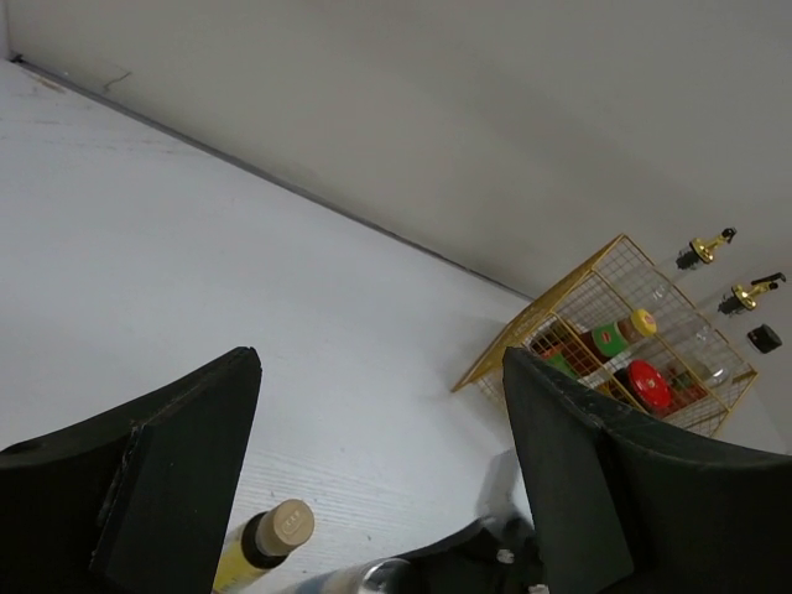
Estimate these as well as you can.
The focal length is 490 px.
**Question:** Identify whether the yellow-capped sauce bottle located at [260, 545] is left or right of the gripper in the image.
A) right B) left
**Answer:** B)

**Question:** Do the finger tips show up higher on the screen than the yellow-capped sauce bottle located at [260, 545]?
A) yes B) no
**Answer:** A)

